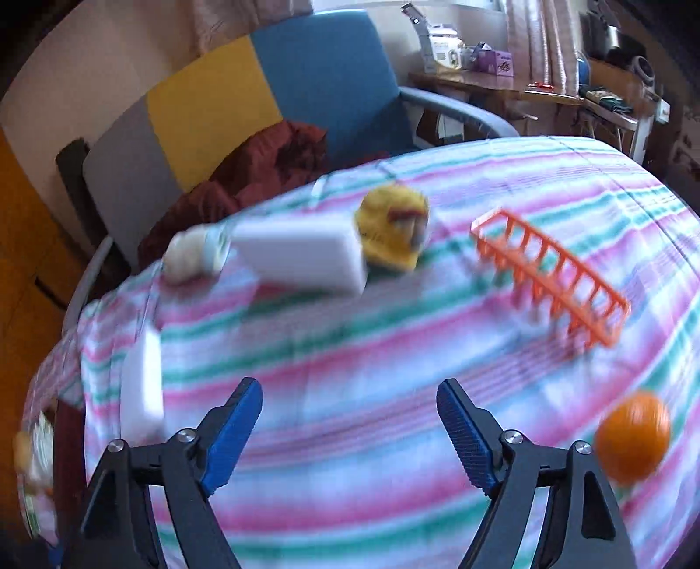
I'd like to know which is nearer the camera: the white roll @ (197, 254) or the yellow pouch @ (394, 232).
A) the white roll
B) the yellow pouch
B)
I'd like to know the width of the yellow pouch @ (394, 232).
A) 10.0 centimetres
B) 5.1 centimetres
B)
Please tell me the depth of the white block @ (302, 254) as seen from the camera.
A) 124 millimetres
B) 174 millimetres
B)
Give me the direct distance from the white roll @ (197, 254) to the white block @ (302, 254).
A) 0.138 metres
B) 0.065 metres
A)
